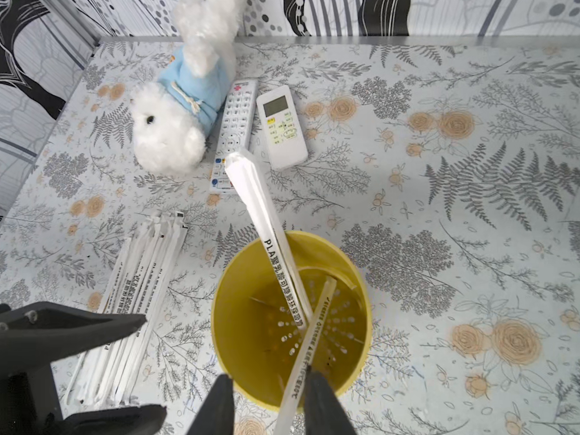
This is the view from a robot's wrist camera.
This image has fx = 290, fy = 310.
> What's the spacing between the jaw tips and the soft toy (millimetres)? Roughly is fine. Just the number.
388
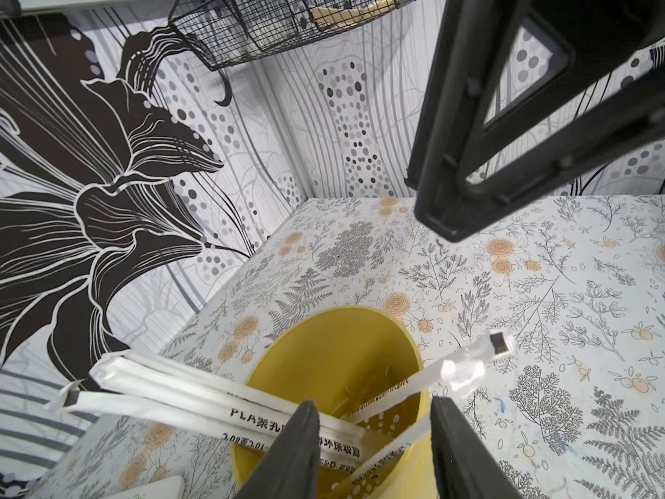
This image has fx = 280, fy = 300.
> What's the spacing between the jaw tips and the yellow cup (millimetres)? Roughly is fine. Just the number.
137
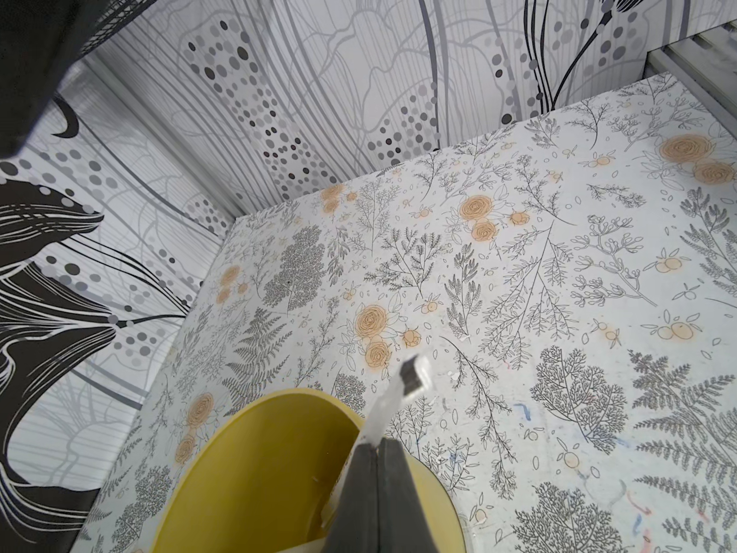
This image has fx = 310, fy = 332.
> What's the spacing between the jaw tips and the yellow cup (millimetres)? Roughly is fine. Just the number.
113
